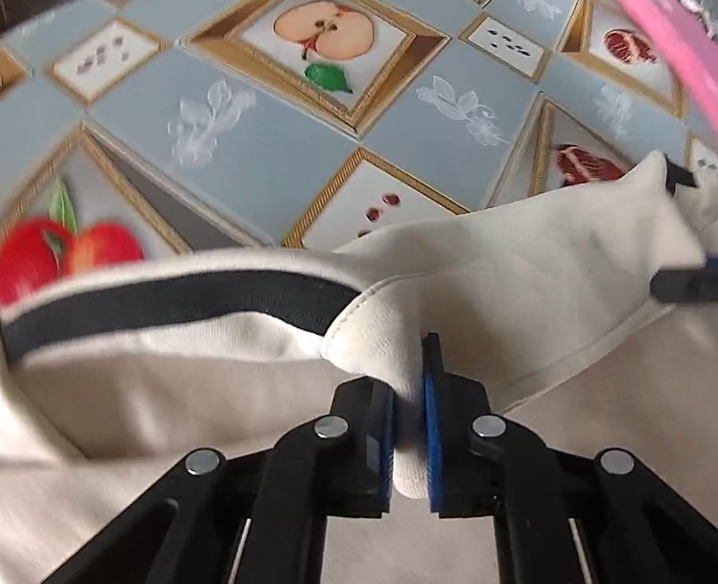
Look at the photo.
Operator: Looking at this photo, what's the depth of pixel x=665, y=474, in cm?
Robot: It's roughly 14.4 cm from the lens.
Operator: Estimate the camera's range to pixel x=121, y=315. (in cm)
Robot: It's about 13.2 cm away.
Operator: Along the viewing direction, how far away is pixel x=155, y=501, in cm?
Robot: 6.2 cm from the camera.
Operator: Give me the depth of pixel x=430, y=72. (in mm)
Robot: Close to 230 mm.
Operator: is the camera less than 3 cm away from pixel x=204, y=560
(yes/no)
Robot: No
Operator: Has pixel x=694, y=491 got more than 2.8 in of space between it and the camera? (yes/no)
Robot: Yes
